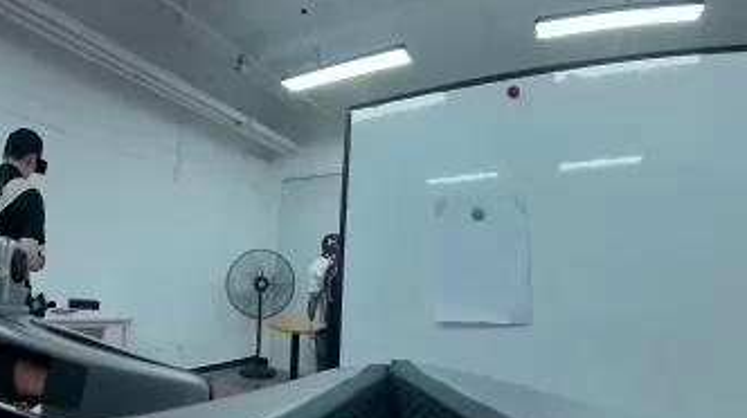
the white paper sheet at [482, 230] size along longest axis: 0.29 m
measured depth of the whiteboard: 0.59 m
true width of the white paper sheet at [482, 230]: 0.21 m
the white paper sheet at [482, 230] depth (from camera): 0.74 m
